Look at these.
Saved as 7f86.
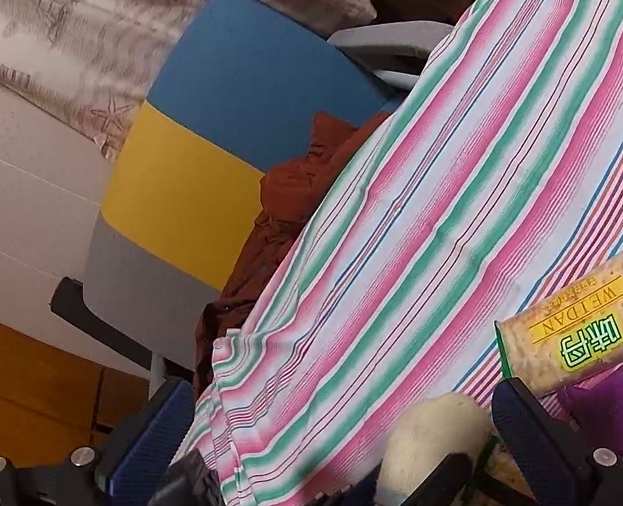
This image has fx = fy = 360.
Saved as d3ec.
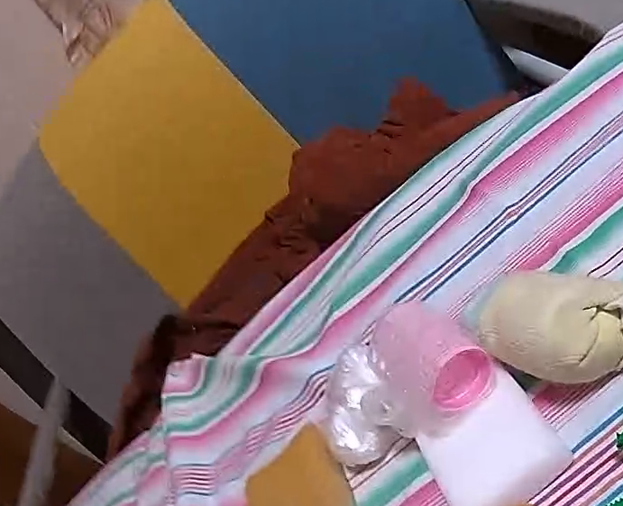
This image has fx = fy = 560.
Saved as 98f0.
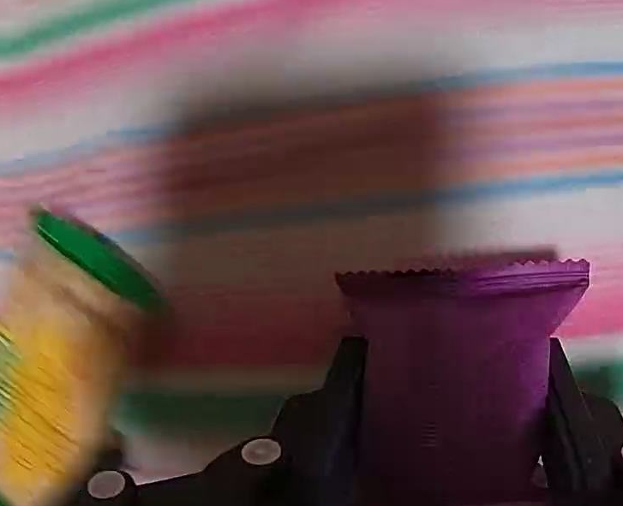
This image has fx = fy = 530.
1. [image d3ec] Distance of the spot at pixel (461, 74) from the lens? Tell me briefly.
It's 89.0 cm away.
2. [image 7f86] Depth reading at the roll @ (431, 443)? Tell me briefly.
Roughly 15.5 cm.
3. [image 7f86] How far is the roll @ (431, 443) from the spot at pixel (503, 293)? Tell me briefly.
Approximately 10.3 cm.
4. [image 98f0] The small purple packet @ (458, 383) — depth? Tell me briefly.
Its depth is about 9.0 cm.
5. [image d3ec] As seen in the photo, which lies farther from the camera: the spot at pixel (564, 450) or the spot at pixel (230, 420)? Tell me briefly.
The spot at pixel (230, 420) sits farther back.
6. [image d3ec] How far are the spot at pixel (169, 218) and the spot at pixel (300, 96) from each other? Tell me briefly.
Best guess: 31.7 cm.
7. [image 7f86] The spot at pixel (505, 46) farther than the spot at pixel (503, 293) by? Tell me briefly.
Estimated 7.2 cm.
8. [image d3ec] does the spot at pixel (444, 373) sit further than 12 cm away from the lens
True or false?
True.
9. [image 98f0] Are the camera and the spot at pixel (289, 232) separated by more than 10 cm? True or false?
True.
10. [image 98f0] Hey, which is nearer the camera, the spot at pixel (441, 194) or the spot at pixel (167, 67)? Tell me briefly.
The spot at pixel (441, 194) is closest.
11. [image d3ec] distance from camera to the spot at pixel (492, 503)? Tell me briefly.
20.5 cm, roughly.
